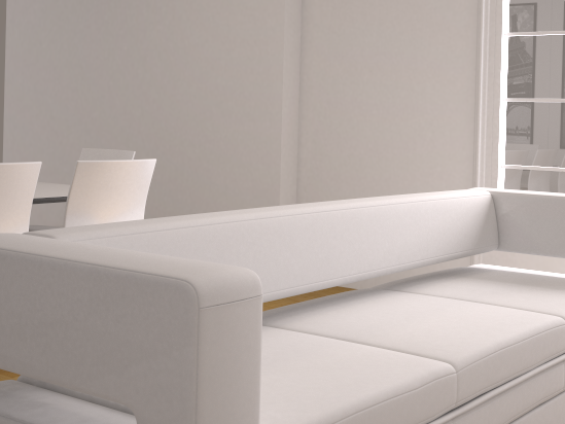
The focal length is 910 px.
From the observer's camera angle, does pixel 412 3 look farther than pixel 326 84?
No

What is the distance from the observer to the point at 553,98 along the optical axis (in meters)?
5.29

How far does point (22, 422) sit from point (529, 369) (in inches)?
58.6

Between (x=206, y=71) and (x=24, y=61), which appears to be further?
(x=24, y=61)

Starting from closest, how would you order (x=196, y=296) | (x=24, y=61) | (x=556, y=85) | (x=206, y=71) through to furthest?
1. (x=196, y=296)
2. (x=556, y=85)
3. (x=206, y=71)
4. (x=24, y=61)

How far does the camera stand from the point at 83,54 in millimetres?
7660

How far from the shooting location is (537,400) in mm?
2829

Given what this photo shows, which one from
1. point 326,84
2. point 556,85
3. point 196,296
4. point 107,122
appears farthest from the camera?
point 107,122

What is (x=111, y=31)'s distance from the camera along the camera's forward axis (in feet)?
24.4

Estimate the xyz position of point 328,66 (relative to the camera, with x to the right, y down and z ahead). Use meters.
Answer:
(0.32, -1.01, 6.29)

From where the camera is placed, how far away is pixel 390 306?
3.05 meters

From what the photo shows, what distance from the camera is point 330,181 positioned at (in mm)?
6336

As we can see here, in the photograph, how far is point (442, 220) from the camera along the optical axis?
355 cm

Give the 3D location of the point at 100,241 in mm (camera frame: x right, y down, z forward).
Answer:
(-442, 68, 2305)

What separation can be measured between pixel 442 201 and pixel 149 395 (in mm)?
2071

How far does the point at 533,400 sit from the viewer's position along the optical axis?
280 centimetres

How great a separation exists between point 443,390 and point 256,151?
14.1ft

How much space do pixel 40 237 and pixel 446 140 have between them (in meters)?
3.91

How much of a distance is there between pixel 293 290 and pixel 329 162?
356 cm

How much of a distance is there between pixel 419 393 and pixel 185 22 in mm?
5117

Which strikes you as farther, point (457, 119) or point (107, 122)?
point (107, 122)

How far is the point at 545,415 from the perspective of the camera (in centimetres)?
291

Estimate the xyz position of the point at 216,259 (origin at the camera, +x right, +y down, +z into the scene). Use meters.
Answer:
(-0.18, 0.13, 2.59)
